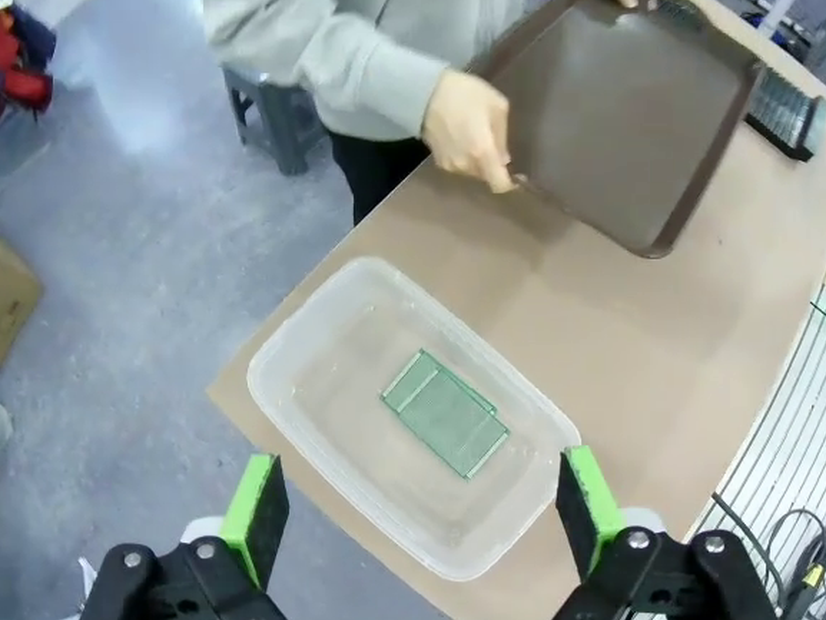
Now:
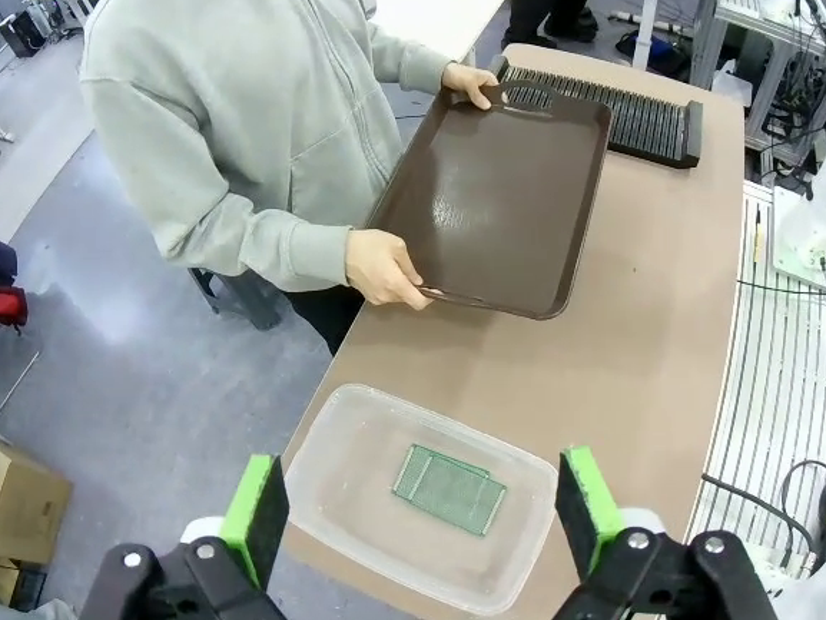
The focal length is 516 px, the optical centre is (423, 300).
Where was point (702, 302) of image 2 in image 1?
[773, 305]
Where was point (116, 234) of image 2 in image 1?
[164, 42]
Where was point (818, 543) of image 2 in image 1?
[785, 598]
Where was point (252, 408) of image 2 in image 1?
[251, 254]
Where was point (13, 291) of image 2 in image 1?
[42, 76]
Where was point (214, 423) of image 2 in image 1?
[207, 258]
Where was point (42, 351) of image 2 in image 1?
[53, 143]
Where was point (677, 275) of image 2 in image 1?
[758, 265]
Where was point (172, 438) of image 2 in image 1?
[159, 263]
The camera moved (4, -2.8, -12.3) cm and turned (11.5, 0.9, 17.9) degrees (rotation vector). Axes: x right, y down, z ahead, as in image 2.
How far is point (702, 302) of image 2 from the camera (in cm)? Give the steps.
Match in image 1: (773, 305)
Lens distortion: too large to triangulate
Depth ≈ 77.8 cm
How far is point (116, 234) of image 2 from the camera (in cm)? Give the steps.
Match in image 1: (164, 42)
Lens distortion: too large to triangulate
Depth ≈ 223.1 cm
